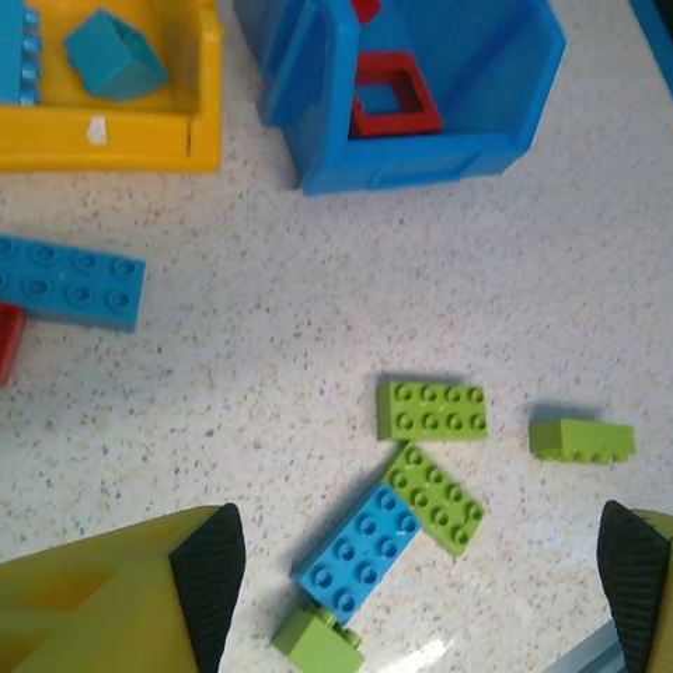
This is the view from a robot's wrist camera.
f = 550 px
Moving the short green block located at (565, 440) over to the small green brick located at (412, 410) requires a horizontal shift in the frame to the left.
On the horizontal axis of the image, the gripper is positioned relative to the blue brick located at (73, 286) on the right.
